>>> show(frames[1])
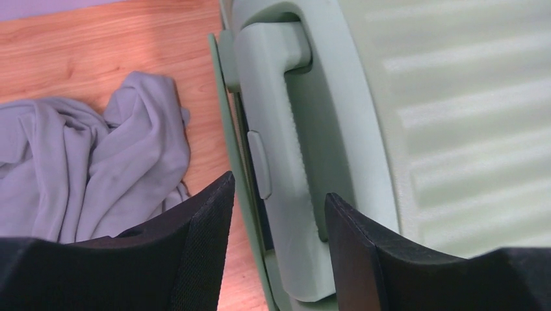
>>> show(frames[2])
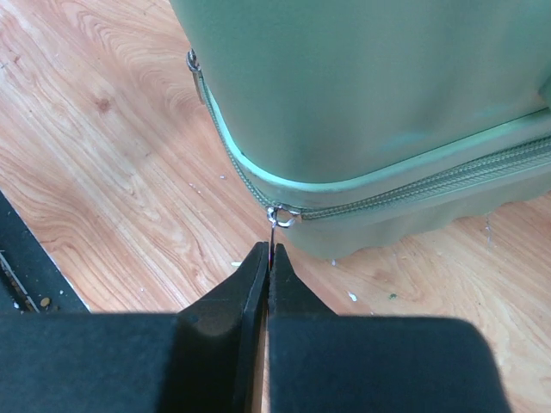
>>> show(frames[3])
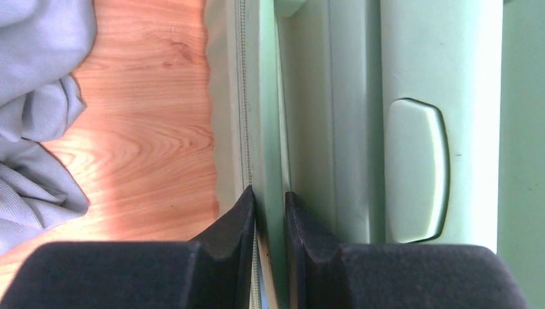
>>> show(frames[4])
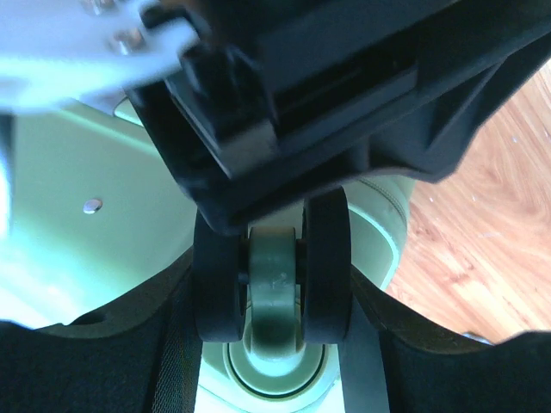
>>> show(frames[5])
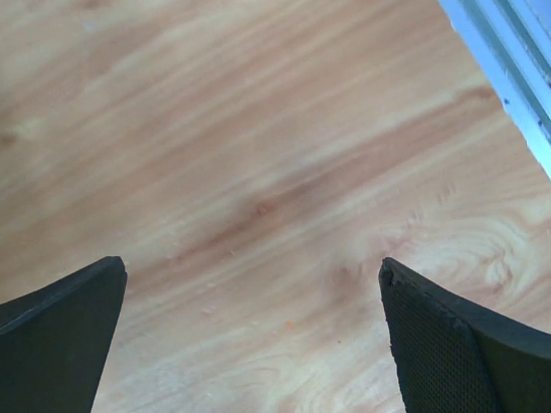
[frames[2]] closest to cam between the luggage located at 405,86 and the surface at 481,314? The luggage located at 405,86
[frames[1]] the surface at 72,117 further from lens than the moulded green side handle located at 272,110 Yep
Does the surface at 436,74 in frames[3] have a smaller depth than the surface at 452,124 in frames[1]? Yep
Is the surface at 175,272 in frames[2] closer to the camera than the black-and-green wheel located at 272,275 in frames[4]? Nope
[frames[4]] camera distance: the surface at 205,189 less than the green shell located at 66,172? Yep
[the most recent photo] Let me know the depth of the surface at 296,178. 24.6 centimetres
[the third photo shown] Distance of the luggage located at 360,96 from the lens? 10.8 centimetres
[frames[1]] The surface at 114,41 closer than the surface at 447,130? Nope
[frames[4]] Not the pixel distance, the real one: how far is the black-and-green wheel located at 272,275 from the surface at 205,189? 5.3 centimetres
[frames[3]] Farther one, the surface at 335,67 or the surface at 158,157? The surface at 158,157
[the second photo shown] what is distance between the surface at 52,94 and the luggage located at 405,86 36.6 centimetres
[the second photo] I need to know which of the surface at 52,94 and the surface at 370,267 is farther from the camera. The surface at 52,94
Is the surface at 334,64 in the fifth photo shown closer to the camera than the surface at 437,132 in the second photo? Nope
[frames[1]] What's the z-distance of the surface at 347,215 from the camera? 10.7 centimetres
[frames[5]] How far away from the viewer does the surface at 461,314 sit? 9.5 centimetres
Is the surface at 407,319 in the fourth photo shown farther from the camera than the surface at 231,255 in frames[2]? Nope
